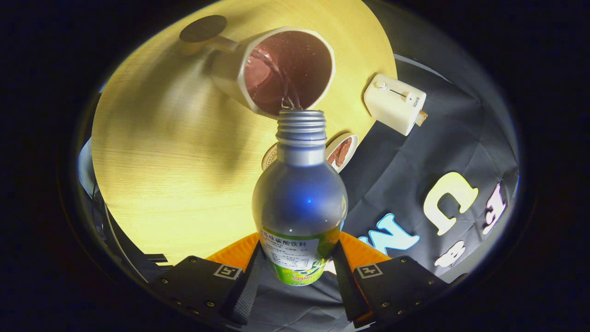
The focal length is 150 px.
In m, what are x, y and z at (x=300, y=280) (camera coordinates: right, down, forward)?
(0.001, 0.129, 0.118)

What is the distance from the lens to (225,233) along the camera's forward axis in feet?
1.520

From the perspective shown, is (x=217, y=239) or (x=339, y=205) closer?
(x=339, y=205)

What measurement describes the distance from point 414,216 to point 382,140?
0.478 m

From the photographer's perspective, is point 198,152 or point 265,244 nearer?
point 265,244

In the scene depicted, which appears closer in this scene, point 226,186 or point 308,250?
point 308,250

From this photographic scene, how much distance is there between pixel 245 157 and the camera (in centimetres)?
30.0

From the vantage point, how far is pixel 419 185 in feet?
1.847

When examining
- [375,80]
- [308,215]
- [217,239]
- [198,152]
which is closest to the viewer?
[308,215]

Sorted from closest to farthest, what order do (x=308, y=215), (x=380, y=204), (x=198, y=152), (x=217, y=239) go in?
(x=308, y=215), (x=198, y=152), (x=217, y=239), (x=380, y=204)

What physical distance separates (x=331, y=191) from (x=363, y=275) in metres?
0.063

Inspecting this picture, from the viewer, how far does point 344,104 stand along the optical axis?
14.43 inches

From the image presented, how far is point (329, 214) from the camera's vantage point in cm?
8.1

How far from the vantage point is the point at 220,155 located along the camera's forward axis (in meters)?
0.257

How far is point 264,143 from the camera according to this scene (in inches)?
12.10

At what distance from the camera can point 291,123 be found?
0.247 ft

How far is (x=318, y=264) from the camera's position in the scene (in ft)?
0.342

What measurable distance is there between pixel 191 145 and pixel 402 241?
96.2 cm

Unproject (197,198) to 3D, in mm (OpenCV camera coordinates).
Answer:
(-231, 69, 285)

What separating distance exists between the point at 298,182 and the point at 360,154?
717 mm

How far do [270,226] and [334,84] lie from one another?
0.358 metres

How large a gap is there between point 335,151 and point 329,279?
99.2 cm

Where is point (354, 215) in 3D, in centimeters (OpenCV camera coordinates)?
(29.4, 26.3, 73.2)
